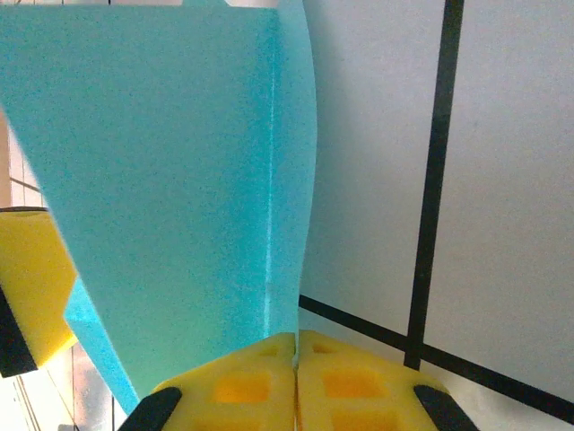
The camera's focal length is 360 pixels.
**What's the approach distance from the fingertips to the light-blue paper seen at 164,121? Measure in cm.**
1.0 cm

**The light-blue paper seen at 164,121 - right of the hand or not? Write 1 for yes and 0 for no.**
0

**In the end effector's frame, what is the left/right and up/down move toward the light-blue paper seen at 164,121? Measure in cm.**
2.9 cm left / 5.7 cm up

